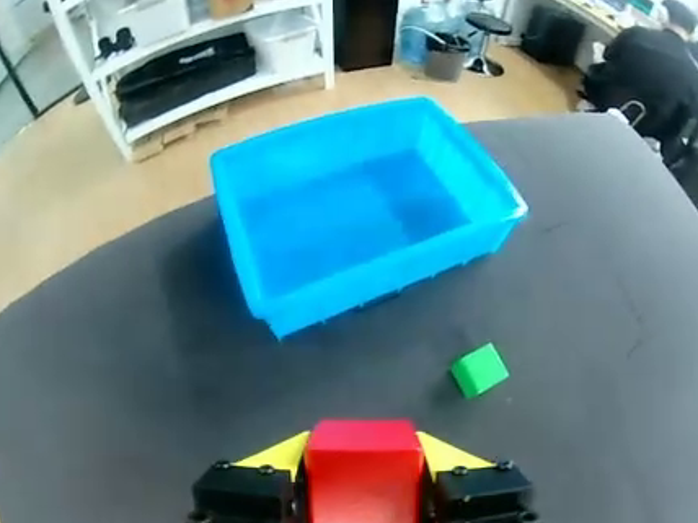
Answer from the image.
From where the picture was taken, point (353, 365) is about 25.9 centimetres away.
From the lens, the green cube seen at (478, 370) is about 22.7 centimetres away.
Of the red cube seen at (364, 479) and the blue box seen at (364, 277), the lower depth value goes to the red cube.
Of point (212, 67) and point (382, 258), the one in front from the camera's view is point (382, 258).
The green cube seen at (478, 370) and the blue box seen at (364, 277) sit about 10.7 centimetres from each other.
Measured from the camera, point (410, 35) is 167.0 centimetres away.
Of the two, point (131, 246) and point (596, 114), the farther is point (596, 114).
